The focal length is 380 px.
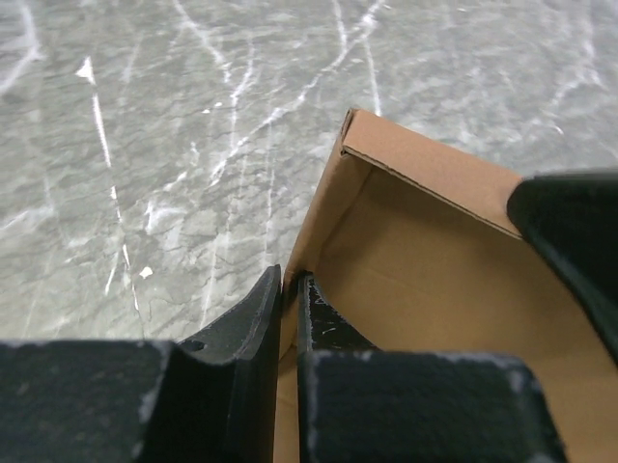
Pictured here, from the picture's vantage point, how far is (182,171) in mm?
241

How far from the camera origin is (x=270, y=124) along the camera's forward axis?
0.876 ft

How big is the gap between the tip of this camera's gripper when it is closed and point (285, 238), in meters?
0.083

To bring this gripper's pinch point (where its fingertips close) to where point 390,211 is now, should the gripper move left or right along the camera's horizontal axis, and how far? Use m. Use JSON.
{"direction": "right", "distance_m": 0.037}

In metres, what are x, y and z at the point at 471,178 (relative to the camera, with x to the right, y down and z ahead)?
(0.048, -0.016, 0.109)

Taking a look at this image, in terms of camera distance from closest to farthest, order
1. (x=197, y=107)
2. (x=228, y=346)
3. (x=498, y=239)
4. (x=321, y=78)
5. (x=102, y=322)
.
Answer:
(x=228, y=346), (x=498, y=239), (x=102, y=322), (x=197, y=107), (x=321, y=78)

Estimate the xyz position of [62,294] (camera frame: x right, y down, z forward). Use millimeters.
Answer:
(-130, 32, 199)

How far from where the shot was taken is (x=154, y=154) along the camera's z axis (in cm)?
24.3

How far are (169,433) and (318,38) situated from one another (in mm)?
335

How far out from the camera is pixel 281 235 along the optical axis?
231 millimetres

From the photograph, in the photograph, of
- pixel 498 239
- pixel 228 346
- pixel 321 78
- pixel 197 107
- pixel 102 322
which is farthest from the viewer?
pixel 321 78

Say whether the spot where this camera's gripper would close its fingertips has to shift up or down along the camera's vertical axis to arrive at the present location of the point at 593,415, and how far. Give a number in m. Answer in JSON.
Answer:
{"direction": "down", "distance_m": 0.053}

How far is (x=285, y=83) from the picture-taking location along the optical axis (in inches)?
11.25

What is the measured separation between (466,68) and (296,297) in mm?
303

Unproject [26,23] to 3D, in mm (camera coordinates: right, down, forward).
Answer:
(-207, -155, 276)

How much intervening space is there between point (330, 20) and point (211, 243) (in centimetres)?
23.0

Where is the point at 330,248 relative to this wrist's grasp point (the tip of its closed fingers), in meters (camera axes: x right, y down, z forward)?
(0.015, -0.012, 0.002)

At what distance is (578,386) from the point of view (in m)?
0.145

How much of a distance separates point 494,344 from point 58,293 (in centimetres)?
21.3

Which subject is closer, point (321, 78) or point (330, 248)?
point (330, 248)

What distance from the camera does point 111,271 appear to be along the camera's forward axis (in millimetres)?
207

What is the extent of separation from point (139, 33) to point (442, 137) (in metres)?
0.246

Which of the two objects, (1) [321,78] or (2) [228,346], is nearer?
(2) [228,346]

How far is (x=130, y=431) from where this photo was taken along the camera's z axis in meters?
0.029

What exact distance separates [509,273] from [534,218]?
56mm

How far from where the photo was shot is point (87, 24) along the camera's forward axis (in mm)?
284
